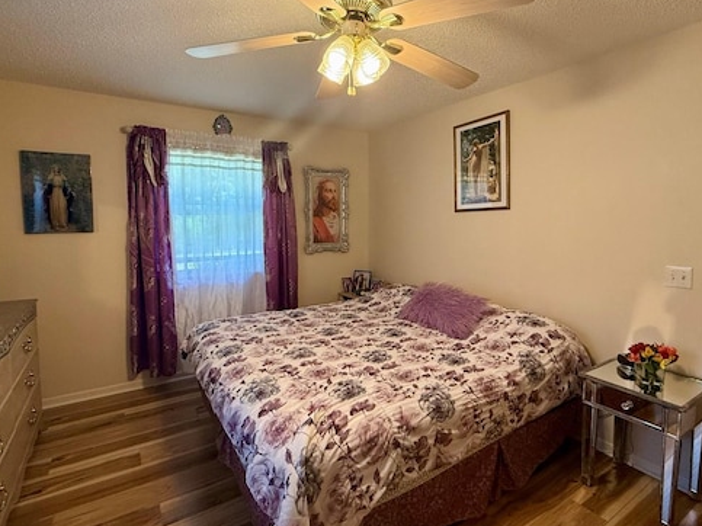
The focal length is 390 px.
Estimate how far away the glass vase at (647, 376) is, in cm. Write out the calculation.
Edges: (651, 360), (651, 395)
True size ≈ 15.8 cm
Size in the image = 395 - 360 = 35 px
Depth = focal length × true size / size in the image = 390 × 15.8 / 35 = 176.1 cm
